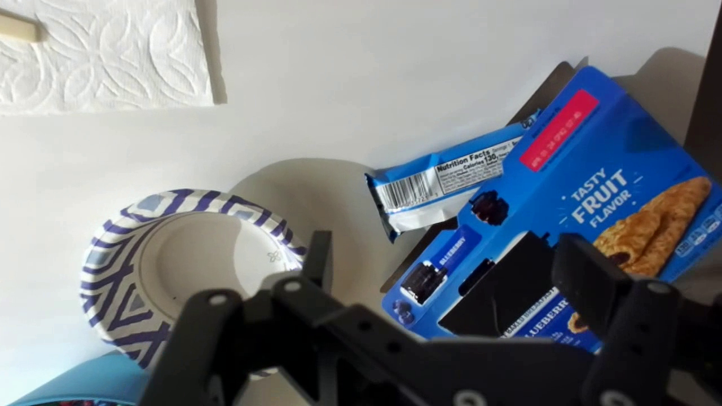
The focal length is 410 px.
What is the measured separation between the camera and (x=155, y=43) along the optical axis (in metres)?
0.229

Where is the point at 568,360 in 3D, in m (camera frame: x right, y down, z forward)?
(0.045, 0.034, 0.090)

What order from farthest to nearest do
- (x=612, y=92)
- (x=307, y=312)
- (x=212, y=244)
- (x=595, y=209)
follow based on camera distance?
1. (x=212, y=244)
2. (x=595, y=209)
3. (x=612, y=92)
4. (x=307, y=312)

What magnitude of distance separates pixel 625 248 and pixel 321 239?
226 millimetres

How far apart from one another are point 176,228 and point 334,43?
0.157 metres

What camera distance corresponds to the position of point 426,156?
26.5cm

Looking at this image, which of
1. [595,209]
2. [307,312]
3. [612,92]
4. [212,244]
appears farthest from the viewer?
[212,244]

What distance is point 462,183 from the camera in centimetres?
25.8

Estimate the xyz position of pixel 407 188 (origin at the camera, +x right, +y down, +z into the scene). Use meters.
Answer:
(0.028, -0.010, 0.263)

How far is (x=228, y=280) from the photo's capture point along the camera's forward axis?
29.8 centimetres

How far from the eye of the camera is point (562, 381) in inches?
3.31

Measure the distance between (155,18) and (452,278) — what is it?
0.230 meters

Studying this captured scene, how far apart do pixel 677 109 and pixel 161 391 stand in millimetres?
337

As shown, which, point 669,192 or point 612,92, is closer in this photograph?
point 612,92

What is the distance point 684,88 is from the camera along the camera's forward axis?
0.900 feet

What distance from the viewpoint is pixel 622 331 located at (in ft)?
0.296

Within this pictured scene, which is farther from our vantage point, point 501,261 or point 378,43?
point 501,261

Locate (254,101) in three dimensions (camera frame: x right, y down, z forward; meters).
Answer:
(-0.066, -0.062, 0.249)

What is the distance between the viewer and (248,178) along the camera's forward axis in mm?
270

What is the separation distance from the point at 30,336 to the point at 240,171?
0.203 meters

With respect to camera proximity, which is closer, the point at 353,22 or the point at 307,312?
the point at 307,312

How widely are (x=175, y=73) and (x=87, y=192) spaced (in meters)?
0.099

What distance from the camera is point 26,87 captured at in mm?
231
